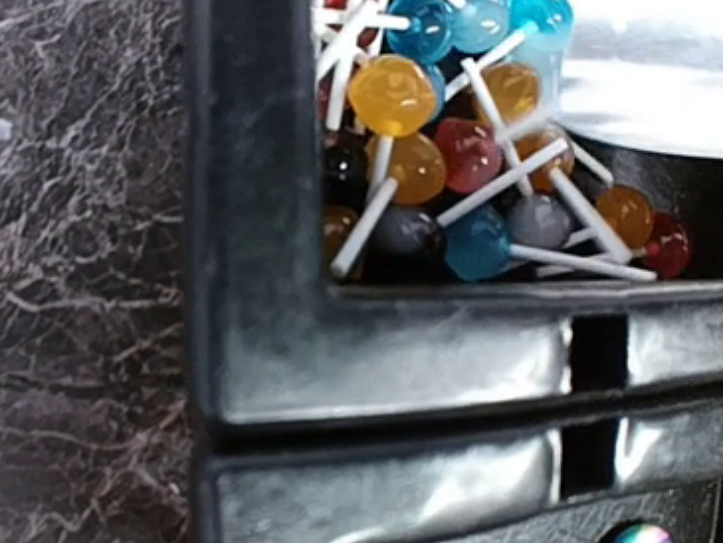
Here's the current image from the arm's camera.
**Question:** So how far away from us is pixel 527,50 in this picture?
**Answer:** 13.5 centimetres.

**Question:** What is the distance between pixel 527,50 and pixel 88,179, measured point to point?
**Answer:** 9.4 centimetres.

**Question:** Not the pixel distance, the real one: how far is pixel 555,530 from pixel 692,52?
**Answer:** 10.8 centimetres.

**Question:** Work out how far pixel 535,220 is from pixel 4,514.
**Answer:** 12.6 centimetres.

